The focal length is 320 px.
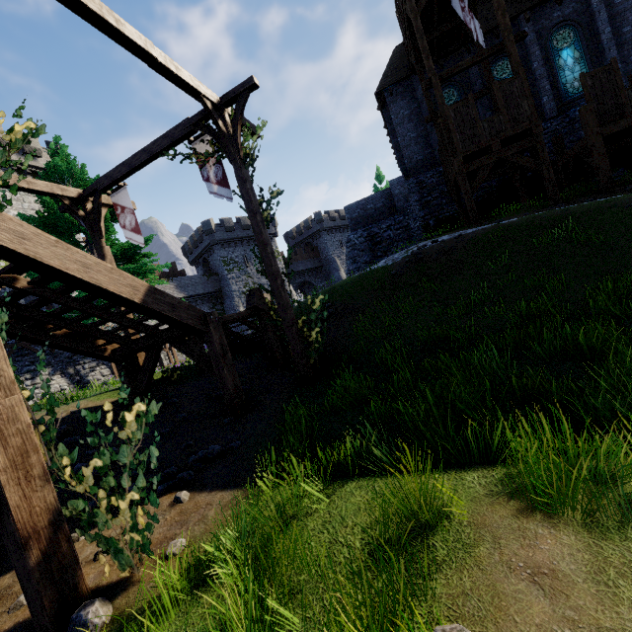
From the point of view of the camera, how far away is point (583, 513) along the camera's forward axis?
7.32 feet

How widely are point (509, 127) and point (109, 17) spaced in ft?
45.5

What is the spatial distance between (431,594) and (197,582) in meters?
2.03

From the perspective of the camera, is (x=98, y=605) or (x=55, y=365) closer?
(x=98, y=605)

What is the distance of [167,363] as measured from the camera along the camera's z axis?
119 ft

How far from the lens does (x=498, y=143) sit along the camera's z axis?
1303cm

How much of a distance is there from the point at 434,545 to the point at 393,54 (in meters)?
27.3

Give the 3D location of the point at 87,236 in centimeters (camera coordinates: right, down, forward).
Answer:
(-957, -333, 1323)

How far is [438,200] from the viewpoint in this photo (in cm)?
1967

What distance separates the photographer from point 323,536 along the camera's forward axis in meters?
2.86

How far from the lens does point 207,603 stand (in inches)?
99.7

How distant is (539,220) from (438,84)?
25.9 ft

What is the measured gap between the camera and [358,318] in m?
11.1

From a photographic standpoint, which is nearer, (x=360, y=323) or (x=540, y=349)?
(x=540, y=349)

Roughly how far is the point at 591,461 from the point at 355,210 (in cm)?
2101

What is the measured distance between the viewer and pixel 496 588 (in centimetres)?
196

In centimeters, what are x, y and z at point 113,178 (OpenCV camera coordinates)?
(-625, -424, 973)

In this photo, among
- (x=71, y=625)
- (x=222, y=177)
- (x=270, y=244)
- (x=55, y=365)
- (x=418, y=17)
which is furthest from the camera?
(x=55, y=365)

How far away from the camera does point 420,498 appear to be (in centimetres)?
279

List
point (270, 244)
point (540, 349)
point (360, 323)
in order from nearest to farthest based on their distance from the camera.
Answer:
point (540, 349), point (270, 244), point (360, 323)

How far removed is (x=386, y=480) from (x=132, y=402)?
25.9 ft

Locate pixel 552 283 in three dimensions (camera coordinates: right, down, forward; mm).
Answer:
(5958, -809, 7961)

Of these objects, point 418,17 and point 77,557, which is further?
point 418,17
